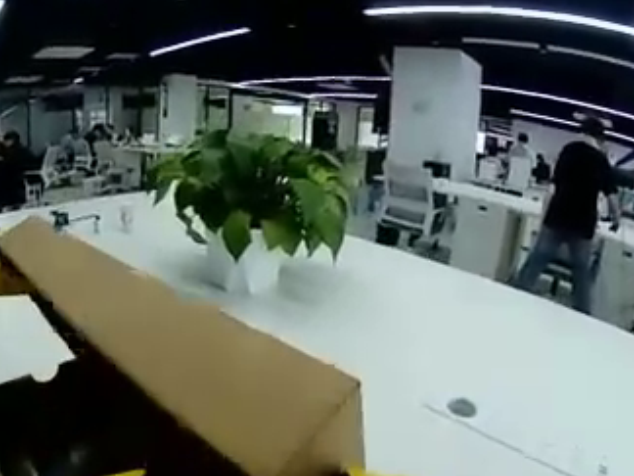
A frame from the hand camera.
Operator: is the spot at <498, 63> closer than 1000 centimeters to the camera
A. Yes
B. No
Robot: A
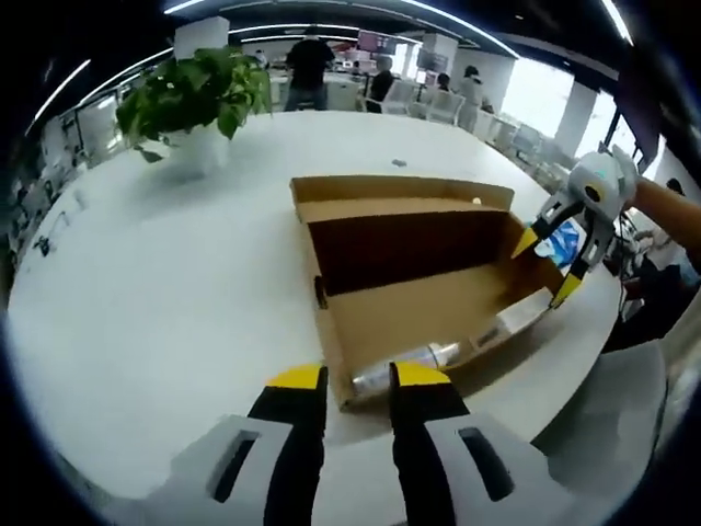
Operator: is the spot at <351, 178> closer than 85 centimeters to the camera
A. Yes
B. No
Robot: A
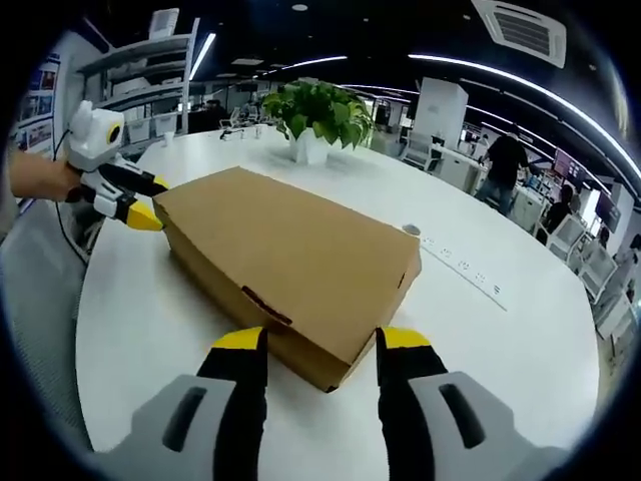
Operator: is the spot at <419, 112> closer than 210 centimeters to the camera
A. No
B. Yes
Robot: A
